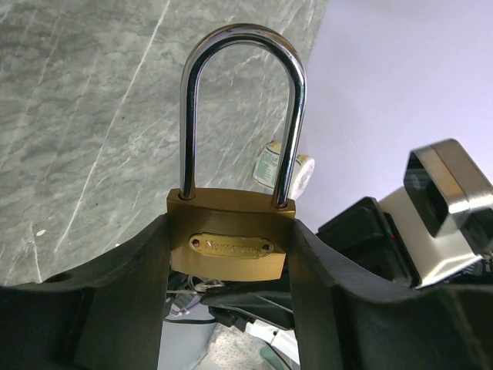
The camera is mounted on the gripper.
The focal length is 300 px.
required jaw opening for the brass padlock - 4.6 cm
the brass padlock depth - 13.4 cm
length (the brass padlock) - 10.9 cm
